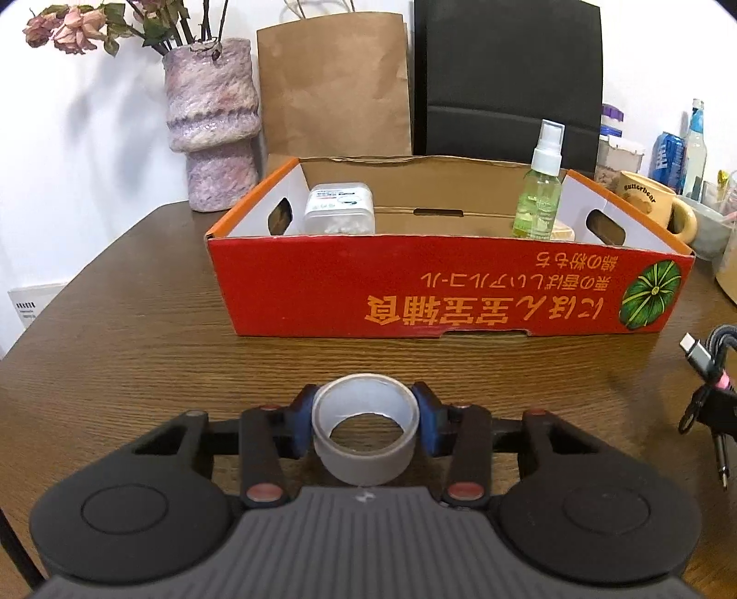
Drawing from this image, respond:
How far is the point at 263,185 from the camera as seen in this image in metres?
0.26

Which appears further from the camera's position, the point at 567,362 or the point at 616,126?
the point at 616,126

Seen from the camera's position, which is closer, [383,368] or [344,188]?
[383,368]

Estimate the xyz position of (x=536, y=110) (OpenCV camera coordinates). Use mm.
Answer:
(217, -251, 347)

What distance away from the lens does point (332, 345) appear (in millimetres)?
206

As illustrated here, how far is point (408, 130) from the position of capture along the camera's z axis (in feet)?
1.34

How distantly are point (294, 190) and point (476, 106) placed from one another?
244 mm

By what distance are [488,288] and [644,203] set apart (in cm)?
36.5

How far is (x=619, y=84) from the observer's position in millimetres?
387

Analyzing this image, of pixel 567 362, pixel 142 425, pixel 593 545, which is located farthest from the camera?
pixel 567 362

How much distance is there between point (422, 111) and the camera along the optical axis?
1.240 feet

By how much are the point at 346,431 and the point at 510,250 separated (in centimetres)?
12.2

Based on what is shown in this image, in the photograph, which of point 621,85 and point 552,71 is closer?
point 552,71

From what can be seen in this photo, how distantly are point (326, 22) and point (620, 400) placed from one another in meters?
0.51

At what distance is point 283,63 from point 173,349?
398 millimetres

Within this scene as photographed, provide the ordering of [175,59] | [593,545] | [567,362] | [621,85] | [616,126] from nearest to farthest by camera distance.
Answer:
[593,545], [567,362], [175,59], [616,126], [621,85]

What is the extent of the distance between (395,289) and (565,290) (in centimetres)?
10.3

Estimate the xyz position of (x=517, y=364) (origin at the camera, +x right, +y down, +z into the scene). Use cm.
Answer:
(8.8, 3.4, 18.7)

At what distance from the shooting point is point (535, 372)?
0.594 feet

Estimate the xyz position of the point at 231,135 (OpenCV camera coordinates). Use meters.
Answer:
(-0.171, -0.217, 0.370)

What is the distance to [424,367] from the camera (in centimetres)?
18.9

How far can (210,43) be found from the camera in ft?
0.95

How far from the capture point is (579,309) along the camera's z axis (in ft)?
0.62
